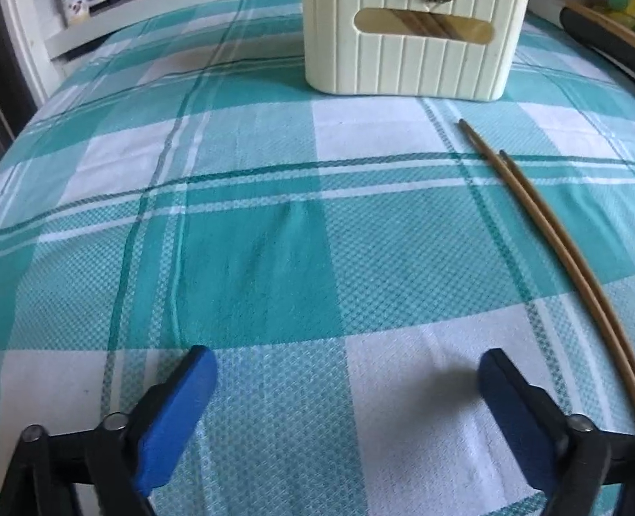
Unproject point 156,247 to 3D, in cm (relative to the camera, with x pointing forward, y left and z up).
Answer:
(14.9, 7.7, 0.5)

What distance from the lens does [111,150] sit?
0.667ft

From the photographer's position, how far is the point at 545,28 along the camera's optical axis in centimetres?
41.8

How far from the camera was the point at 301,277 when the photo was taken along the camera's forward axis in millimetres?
136

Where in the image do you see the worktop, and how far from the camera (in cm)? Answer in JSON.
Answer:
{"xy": [250, 246], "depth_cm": 14.7}

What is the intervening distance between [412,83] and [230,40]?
23.6cm

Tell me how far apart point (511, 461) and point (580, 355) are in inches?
2.15

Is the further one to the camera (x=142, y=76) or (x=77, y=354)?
(x=142, y=76)

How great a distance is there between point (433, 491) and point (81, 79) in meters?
0.53

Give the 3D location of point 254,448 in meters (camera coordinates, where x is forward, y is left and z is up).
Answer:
(0.098, 0.022, -0.062)

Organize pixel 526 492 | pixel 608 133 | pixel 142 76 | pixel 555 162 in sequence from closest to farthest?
pixel 526 492
pixel 555 162
pixel 608 133
pixel 142 76

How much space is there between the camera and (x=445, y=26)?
6.79 inches

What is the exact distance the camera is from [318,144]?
0.19m

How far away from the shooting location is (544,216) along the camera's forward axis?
148 millimetres

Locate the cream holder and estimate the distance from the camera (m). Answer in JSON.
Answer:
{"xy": [417, 13], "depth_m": 0.168}

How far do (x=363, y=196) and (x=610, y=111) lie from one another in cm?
31.9

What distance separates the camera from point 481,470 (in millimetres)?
86

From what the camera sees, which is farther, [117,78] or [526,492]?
[117,78]

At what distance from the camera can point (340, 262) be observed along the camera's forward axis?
139 millimetres
